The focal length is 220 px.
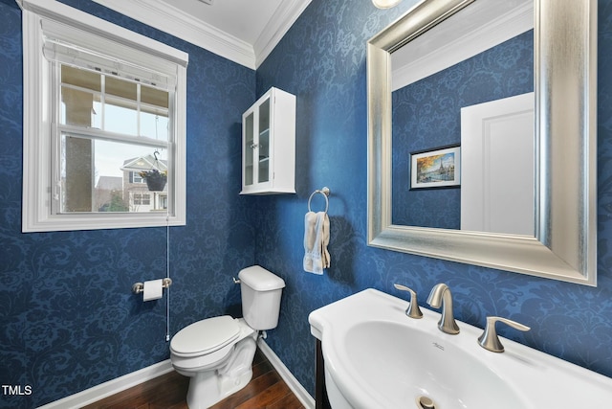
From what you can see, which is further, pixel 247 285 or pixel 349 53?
pixel 247 285

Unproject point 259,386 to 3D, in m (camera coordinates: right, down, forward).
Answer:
(-0.31, 1.20, 1.47)

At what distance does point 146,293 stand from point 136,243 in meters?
0.33

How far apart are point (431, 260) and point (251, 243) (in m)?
1.48

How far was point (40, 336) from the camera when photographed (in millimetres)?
1226

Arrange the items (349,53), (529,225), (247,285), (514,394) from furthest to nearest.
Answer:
(247,285), (349,53), (529,225), (514,394)

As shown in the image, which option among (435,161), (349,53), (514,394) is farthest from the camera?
(349,53)

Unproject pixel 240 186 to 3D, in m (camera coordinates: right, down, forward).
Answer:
(-0.55, -0.15, 1.88)

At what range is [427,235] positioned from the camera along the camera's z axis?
78 cm

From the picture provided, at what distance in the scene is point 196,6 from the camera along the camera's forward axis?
4.89 feet

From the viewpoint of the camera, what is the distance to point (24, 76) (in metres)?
1.17

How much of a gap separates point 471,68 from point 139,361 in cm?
235

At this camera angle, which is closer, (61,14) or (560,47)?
(560,47)

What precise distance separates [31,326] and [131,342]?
0.49 meters

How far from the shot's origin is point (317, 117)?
4.13ft

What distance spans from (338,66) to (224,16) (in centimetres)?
107

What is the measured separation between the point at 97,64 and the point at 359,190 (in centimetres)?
178

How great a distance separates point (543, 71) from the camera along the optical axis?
55cm

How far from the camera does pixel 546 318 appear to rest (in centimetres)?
56

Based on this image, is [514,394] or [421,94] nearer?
[514,394]

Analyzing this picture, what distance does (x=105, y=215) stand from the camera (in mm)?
1404

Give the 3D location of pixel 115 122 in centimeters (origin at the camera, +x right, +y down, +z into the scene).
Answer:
(-127, -55, 148)

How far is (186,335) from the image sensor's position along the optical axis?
1367 mm
